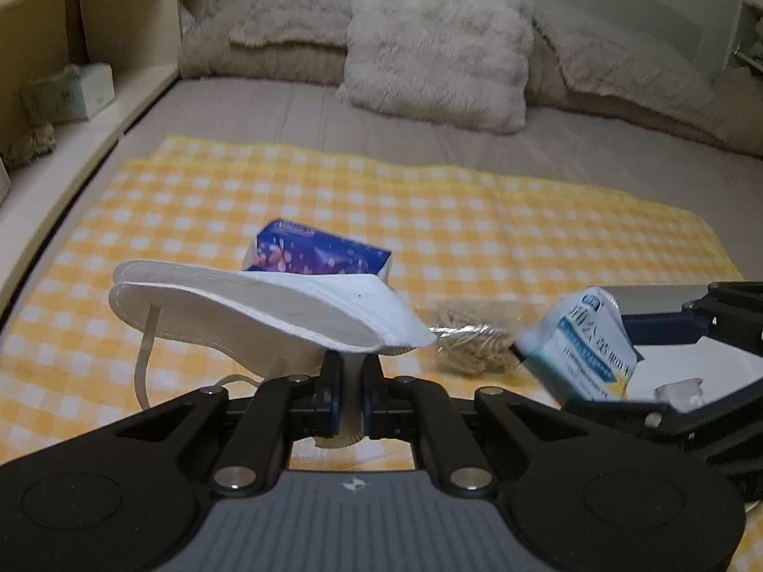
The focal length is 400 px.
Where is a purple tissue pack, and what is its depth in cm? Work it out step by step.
Location: (322, 252)
Opposite edges: (253, 243), (391, 255)
Size in the image = √((391 − 253)² + (255 − 243)²) = 139 px
True size ≈ 11.8 cm
Distance = focal length × true size / size in the image = 400 × 11.8 / 139 = 34.0 cm
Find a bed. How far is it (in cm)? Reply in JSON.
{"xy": [408, 129], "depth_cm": 63.8}
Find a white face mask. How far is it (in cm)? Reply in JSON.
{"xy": [269, 311], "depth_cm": 12.0}
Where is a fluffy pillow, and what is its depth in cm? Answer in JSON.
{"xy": [440, 38], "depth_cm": 58.8}
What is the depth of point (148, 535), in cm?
4.3
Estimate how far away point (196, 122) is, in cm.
57.0
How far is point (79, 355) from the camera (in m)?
0.26
